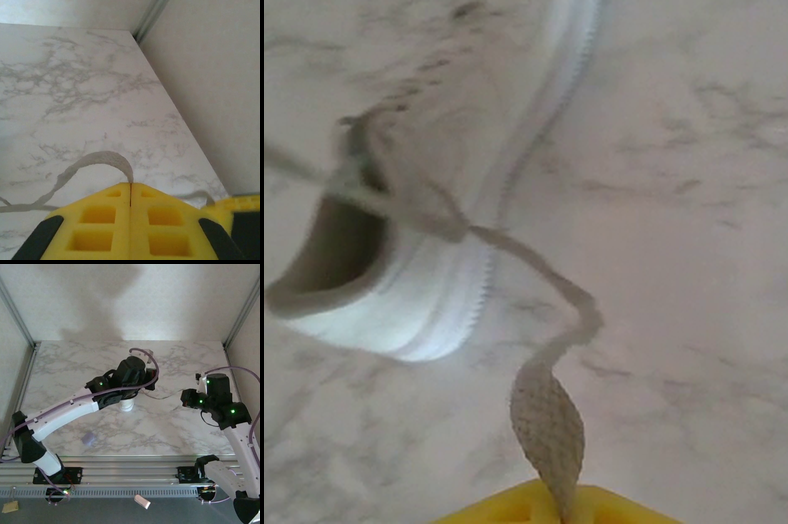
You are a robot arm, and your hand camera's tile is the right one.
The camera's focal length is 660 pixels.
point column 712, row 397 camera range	32 cm
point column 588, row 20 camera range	40 cm
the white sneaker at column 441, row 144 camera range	35 cm
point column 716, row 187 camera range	35 cm
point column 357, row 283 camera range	34 cm
